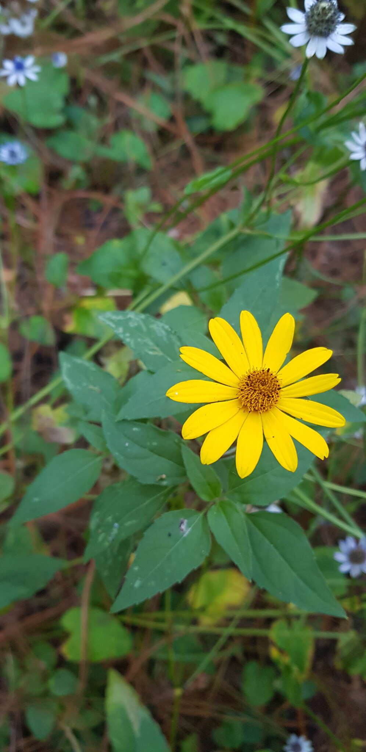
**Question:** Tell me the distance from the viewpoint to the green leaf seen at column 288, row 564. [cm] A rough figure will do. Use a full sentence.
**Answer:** The depth of the green leaf seen at column 288, row 564 is 22 cm.

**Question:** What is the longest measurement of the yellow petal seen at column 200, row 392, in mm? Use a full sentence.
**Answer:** The longest side of the yellow petal seen at column 200, row 392 is approximately 24 mm.

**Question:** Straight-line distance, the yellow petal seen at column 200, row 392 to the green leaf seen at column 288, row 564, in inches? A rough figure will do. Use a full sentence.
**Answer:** A straight line from the yellow petal seen at column 200, row 392 to the green leaf seen at column 288, row 564 would be 3 in long.

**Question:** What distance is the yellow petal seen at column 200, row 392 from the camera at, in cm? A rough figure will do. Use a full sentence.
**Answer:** Relative to the camera, the yellow petal seen at column 200, row 392 sits at a depth of 21 cm.

